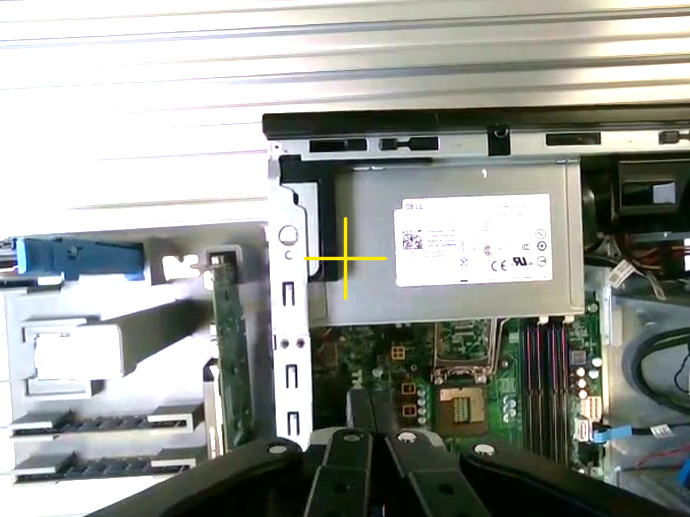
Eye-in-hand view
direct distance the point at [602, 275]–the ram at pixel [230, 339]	30.7 cm
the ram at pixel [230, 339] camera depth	31.8 cm
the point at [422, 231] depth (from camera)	22.4 cm
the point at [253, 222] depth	37.8 cm
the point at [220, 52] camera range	37.8 cm
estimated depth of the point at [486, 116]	21.4 cm
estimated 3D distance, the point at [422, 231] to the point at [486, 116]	6.2 cm
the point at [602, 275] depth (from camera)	38.0 cm
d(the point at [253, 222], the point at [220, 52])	14.6 cm
